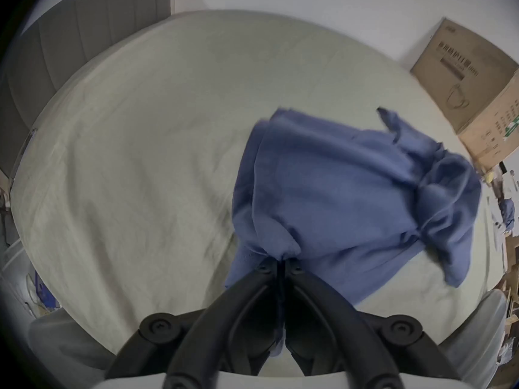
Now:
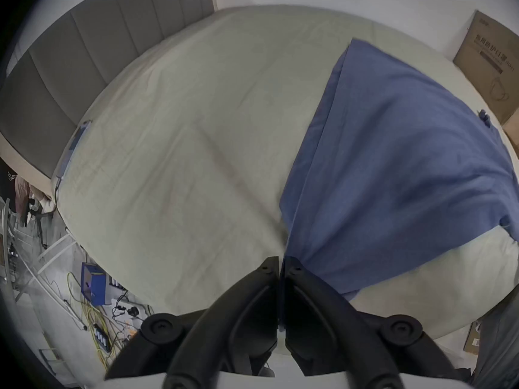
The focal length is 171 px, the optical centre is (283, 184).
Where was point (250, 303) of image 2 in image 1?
on the gripper
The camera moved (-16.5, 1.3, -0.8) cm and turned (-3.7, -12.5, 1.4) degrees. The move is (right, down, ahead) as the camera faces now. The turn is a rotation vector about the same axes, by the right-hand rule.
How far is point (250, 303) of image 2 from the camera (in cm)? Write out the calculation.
In image 1: it moves with the camera, so can't triangulate
Depth ≈ 6.2 cm
